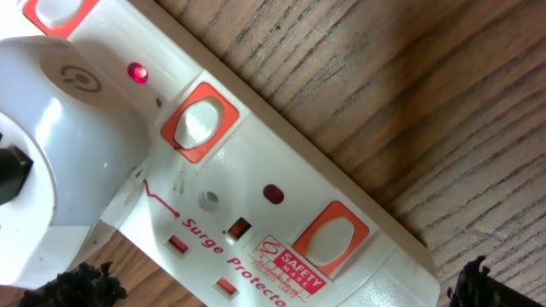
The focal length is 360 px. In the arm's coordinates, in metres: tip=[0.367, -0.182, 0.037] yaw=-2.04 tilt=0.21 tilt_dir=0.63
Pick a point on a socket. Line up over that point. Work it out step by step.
Socket: at (265, 212)
Where the gripper would land: (294, 245)
Error right in the image ≈ -0.010 m
Error up in the image ≈ 0.011 m
Image right, in the arm's axes = (cos(yaw), sin(yaw)) = (cos(-2.04), sin(-2.04)) = (-0.452, -0.892)
Image up, in the arm's axes = (-sin(yaw), cos(yaw)) = (0.892, -0.452)
Move = error right × image right + error up × image up = -0.010 × (-0.452, -0.892) + 0.011 × (0.892, -0.452) = (0.014, 0.004) m
New position = tip + move = (0.367, -0.182) + (0.014, 0.004) = (0.381, -0.178) m
Distance to move = √(0.014² + 0.004²) = 0.015 m
Lined up before moving (within 0.02 m)? 0.015 < 0.02, so yes
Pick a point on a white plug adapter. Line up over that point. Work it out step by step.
White plug adapter: at (35, 168)
Where the gripper would land: (294, 245)
Error right in the image ≈ -0.055 m
Error up in the image ≈ 0.035 m
Image right, in the arm's axes = (cos(yaw), sin(yaw)) = (cos(-2.04), sin(-2.04)) = (-0.452, -0.892)
Image up, in the arm's axes = (-sin(yaw), cos(yaw)) = (0.892, -0.452)
Move = error right × image right + error up × image up = -0.055 × (-0.452, -0.892) + 0.035 × (0.892, -0.452) = (0.056, 0.033) m
New position = tip + move = (0.367, -0.182) + (0.056, 0.033) = (0.423, -0.149) m
Distance to move = √(0.056² + 0.033²) = 0.065 m
Lined up before moving (within 0.02 m)? 0.065 ≥ 0.02, so no
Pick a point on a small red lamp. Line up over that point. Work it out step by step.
Small red lamp: at (138, 72)
Where the gripper would land: (294, 245)
Error right in the image ≈ -0.049 m
Error up in the image ≈ 0.052 m
Image right, in the arm's axes = (cos(yaw), sin(yaw)) = (cos(-2.04), sin(-2.04)) = (-0.452, -0.892)
Image up, in the arm's axes = (-sin(yaw), cos(yaw)) = (0.892, -0.452)
Move = error right × image right + error up × image up = -0.049 × (-0.452, -0.892) + 0.052 × (0.892, -0.452) = (0.069, 0.020) m
New position = tip + move = (0.367, -0.182) + (0.069, 0.020) = (0.436, -0.162) m
Distance to move = √(0.069² + 0.020²) = 0.072 m
Lined up before moving (within 0.02 m)? 0.072 ≥ 0.02, so no
